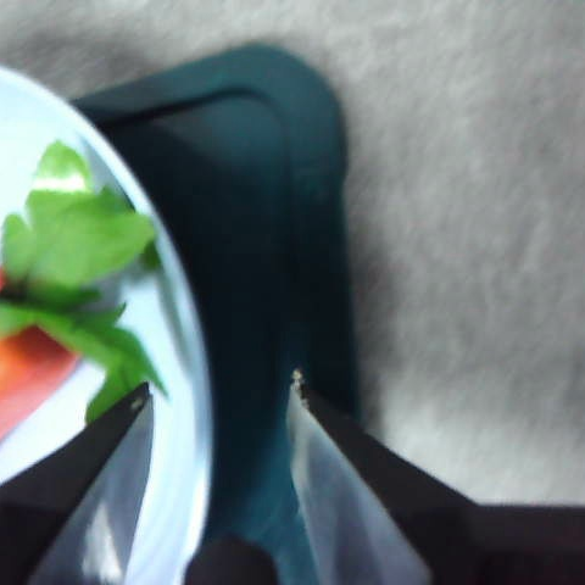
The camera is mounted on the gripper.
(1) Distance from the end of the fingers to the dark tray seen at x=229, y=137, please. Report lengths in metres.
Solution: About 0.08 m straight-line.
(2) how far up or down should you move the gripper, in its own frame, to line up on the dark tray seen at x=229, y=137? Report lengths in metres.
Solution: The gripper should go 0.06 m up.
